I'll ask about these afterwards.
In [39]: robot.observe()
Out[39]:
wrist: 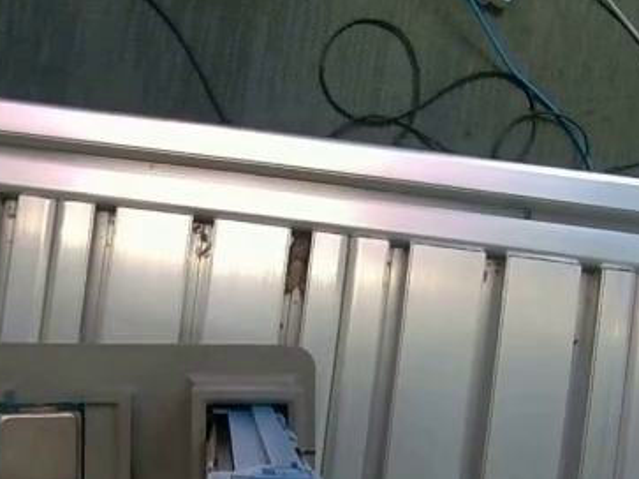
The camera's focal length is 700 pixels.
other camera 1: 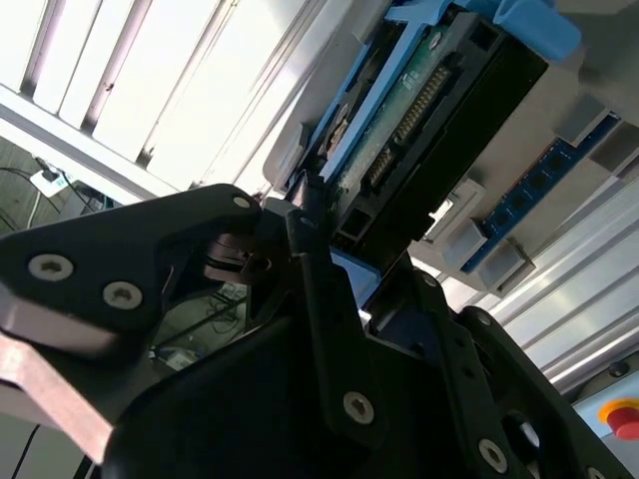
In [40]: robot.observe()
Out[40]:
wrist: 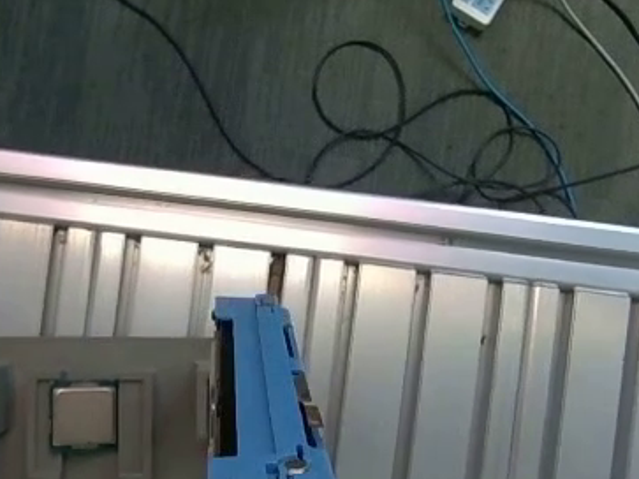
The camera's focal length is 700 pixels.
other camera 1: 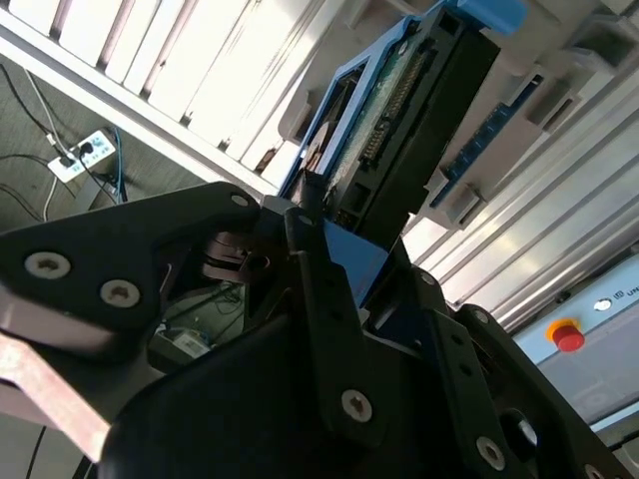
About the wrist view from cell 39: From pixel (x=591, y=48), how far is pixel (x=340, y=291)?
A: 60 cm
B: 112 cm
B: 112 cm
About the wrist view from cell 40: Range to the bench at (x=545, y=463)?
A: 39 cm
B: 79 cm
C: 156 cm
A: 39 cm
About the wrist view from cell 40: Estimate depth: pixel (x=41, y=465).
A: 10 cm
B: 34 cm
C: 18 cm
B: 34 cm
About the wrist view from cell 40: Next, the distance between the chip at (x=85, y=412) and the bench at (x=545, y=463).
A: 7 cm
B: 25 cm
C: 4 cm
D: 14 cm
B: 25 cm
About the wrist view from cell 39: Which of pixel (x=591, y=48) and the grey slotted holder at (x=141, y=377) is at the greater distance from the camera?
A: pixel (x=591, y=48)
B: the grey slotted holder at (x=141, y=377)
A: pixel (x=591, y=48)
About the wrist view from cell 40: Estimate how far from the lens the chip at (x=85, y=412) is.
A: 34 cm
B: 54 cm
A: 34 cm
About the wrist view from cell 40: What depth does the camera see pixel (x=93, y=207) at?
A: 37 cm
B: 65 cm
A: 37 cm
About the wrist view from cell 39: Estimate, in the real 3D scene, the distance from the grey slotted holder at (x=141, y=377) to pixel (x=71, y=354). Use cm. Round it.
3 cm
